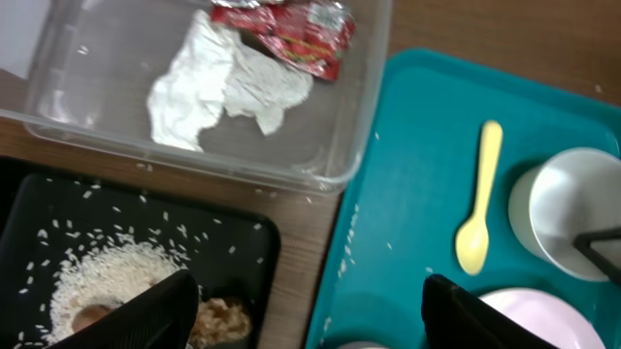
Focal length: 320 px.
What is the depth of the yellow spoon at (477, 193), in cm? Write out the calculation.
Physical size ≈ 15.9 cm
Endpoints: (468, 272), (487, 121)
Size in the image = √((487 − 468)² + (272 − 121)²) = 152 px
Distance from the camera = focal length × physical size ÷ size in the image = 320 × 15.9 ÷ 152 = 33.5 cm
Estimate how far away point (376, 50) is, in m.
0.237
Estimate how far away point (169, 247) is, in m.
0.304
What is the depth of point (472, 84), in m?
0.347
